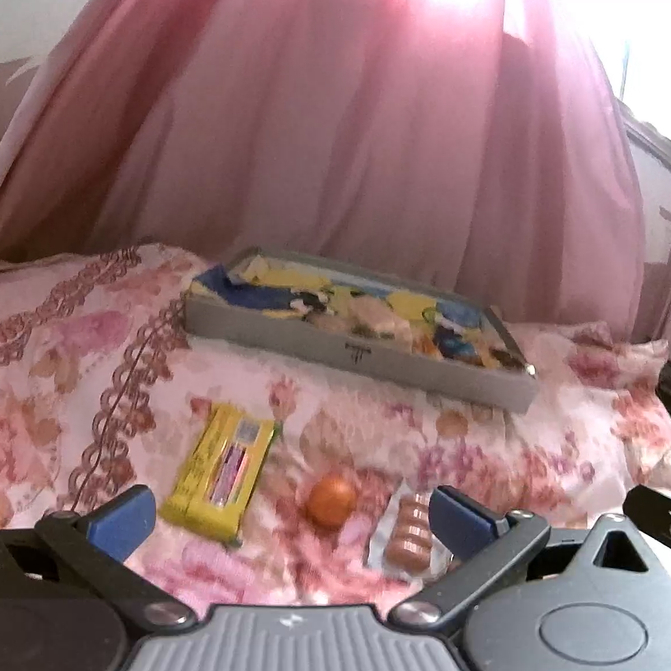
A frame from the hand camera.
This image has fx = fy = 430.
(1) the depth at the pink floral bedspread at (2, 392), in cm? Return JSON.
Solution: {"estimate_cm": 30.2}
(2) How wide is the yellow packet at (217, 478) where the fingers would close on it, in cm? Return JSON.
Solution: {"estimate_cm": 5.1}
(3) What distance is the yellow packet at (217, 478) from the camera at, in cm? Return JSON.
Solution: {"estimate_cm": 29.0}
